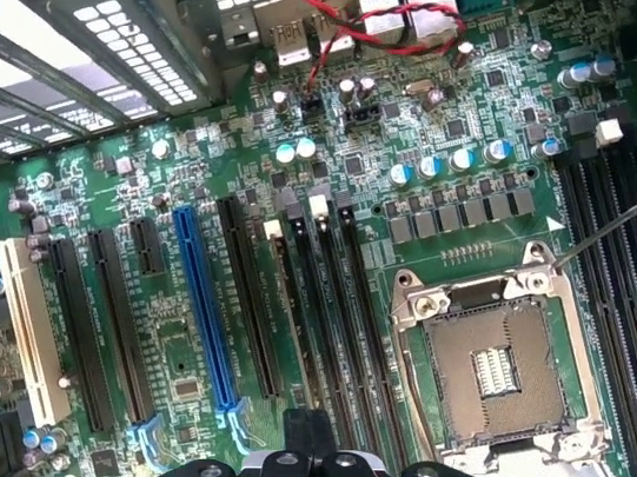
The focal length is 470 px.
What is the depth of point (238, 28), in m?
0.18
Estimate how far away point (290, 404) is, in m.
0.21
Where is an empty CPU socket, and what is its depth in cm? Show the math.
Position in the image: (499, 366)
Endpoints: (482, 307), (510, 440)
Size in the image = sqrt((510 - 482)**2 + (440 - 307)**2) = 136 px
Real size ~ 5.8 cm
Distance from the camera = focal length * real size / size in the image = 470 * 5.8 / 136 = 20.0 cm
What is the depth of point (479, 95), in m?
0.20
